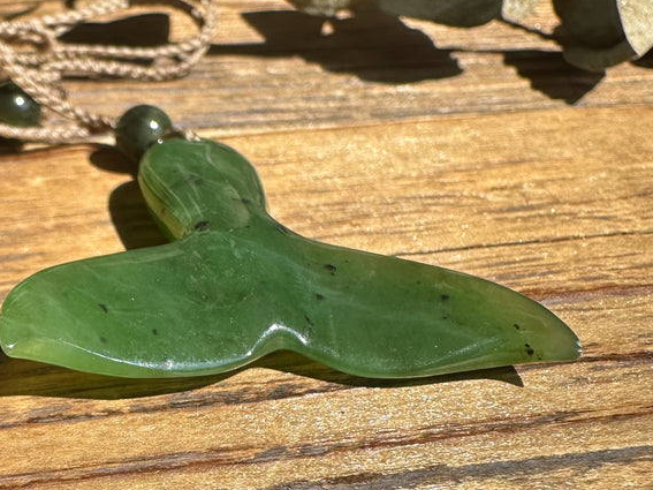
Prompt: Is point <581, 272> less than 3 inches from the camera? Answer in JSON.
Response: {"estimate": false}

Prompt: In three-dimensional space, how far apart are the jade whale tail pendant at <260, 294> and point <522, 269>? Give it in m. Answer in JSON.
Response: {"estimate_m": 0.027}

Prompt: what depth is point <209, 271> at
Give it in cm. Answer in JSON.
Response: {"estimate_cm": 13.7}

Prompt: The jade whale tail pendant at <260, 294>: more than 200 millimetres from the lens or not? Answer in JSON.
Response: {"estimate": false}

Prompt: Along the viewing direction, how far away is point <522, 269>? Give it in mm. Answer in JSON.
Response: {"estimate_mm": 146}

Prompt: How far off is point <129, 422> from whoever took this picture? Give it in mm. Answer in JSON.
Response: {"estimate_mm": 129}

